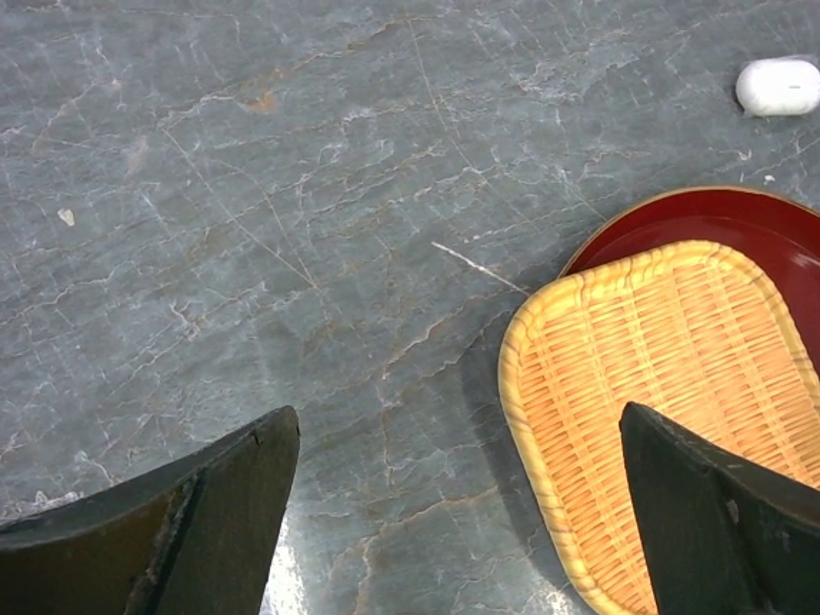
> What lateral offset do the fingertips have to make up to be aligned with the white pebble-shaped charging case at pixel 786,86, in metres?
0.231 right
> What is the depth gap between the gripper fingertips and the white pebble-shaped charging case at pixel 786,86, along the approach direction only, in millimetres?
312
